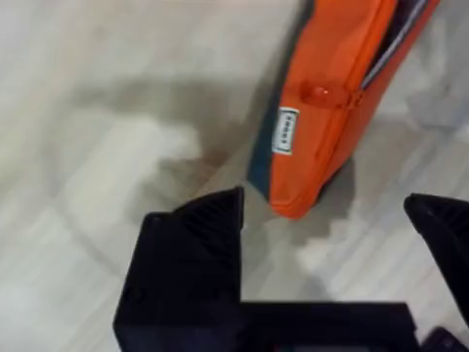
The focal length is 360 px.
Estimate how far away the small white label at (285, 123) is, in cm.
25.8
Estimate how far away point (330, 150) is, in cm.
23.0
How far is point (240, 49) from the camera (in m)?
0.29
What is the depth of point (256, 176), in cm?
30.5
